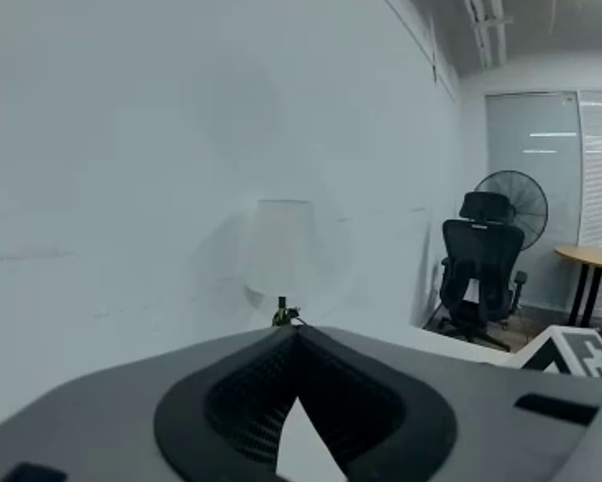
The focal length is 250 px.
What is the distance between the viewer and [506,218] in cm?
130.4

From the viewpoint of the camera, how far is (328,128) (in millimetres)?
689

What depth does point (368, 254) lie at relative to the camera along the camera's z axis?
974 millimetres

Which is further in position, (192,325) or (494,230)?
(494,230)

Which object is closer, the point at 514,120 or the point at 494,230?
the point at 494,230

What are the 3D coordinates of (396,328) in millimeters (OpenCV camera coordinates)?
(291, 275, 732)

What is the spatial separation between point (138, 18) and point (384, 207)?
102.2 cm

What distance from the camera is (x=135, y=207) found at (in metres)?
0.363

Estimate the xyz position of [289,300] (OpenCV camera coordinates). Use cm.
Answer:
(-3.1, 16.6, 68.2)

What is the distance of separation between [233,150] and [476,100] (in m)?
3.079

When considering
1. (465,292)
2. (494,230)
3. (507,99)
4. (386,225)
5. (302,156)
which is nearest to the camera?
(302,156)

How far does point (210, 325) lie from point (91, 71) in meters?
0.526

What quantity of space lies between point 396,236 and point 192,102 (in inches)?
41.38

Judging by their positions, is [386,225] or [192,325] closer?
[192,325]

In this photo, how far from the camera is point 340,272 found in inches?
33.26

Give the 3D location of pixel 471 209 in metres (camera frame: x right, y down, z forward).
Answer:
(1.108, -0.182, 1.421)

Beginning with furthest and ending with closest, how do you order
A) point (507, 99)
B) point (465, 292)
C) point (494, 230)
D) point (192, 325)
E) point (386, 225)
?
point (507, 99) > point (465, 292) > point (494, 230) > point (386, 225) > point (192, 325)

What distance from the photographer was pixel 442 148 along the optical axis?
169.5 centimetres

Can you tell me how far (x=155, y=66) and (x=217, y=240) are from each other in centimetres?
35.1

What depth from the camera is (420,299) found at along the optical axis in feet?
5.606

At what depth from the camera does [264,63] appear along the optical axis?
0.487 m

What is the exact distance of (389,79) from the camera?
94.8 cm

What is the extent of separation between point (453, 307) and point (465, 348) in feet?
3.711
